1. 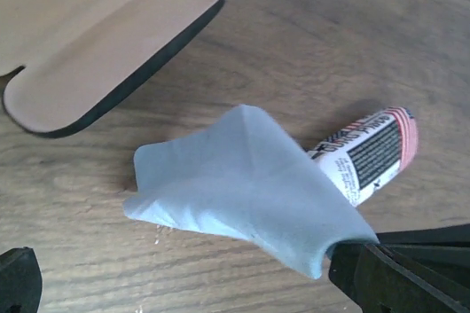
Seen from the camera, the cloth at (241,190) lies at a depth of 17.1 cm.
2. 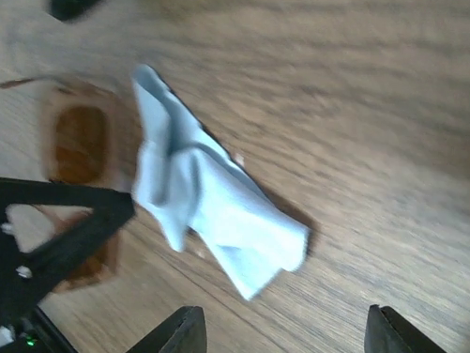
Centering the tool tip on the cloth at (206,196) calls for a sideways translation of 4.0 cm left.
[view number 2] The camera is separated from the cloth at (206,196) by 18.5 cm.
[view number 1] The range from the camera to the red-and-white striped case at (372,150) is 30.6 cm.
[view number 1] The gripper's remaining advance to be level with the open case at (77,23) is 15.7 cm.
